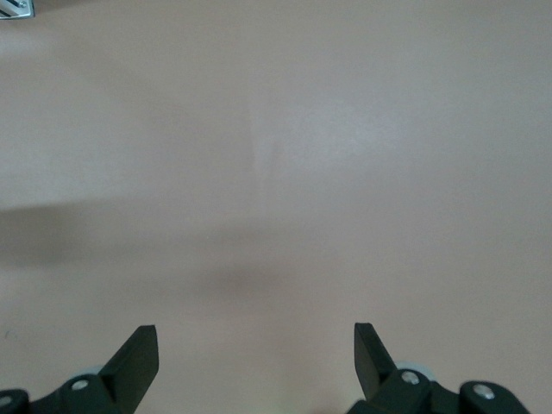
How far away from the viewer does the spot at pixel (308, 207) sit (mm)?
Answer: ~681 millimeters
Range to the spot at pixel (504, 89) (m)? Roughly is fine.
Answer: ~0.64 meters
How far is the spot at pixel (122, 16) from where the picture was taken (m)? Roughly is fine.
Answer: ~0.66 meters
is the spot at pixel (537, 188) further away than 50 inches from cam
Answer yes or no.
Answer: no
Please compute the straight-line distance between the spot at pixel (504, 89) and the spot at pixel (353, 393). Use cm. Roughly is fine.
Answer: ~70 centimeters
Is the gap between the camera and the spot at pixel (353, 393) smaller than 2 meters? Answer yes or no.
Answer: yes
